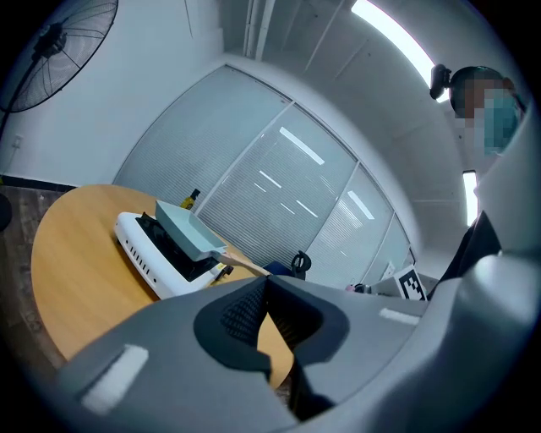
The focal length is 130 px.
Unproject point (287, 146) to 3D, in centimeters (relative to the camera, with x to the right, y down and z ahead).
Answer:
(18.2, -70.1, 119.7)

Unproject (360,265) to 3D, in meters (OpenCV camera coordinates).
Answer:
(1.199, 0.656, 1.423)

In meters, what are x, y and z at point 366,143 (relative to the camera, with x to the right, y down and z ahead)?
(1.390, -1.045, 1.436)

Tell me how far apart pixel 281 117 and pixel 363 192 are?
1.33 metres

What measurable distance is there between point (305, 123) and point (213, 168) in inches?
44.17

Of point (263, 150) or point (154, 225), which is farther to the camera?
point (263, 150)

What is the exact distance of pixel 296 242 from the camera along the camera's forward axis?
122.7 centimetres

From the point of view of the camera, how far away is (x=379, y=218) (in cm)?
148.8

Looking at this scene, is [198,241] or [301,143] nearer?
[198,241]

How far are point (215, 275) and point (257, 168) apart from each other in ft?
3.40

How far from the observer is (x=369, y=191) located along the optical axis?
4.703 ft

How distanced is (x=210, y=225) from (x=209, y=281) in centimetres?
91.5

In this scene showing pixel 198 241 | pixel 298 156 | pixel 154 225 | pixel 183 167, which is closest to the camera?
pixel 154 225

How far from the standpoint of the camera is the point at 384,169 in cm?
151.1

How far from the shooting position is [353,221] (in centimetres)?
137.2

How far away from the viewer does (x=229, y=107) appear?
1.07m

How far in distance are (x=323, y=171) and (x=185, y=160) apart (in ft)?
4.55

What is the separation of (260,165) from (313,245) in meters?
0.95

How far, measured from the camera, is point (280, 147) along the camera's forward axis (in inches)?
46.57

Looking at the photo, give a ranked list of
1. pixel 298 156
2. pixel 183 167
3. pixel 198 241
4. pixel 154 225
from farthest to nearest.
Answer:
1. pixel 298 156
2. pixel 183 167
3. pixel 198 241
4. pixel 154 225

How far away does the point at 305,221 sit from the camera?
124.2 centimetres

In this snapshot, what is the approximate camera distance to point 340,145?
1325 millimetres
